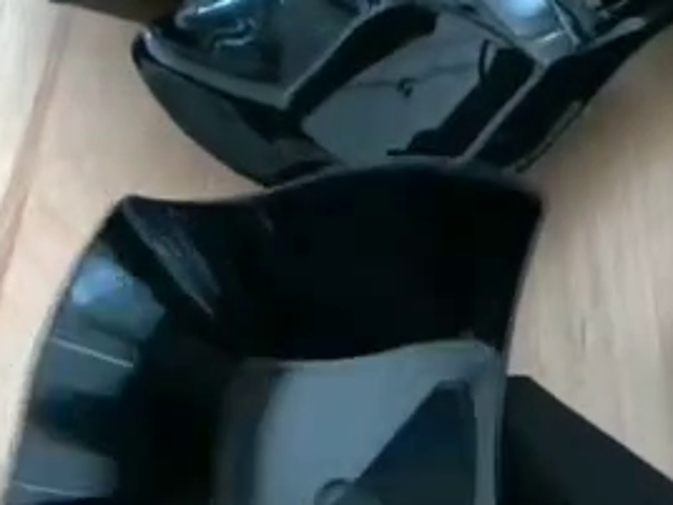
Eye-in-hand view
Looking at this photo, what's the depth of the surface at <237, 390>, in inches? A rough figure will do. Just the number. 6
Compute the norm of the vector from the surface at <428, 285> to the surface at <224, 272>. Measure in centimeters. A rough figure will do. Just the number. 3
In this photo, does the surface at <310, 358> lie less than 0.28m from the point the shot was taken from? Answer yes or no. Yes.
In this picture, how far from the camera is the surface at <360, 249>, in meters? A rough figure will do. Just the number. 0.13
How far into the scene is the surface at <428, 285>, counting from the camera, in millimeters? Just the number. 130
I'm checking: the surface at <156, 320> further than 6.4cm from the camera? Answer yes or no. Yes.
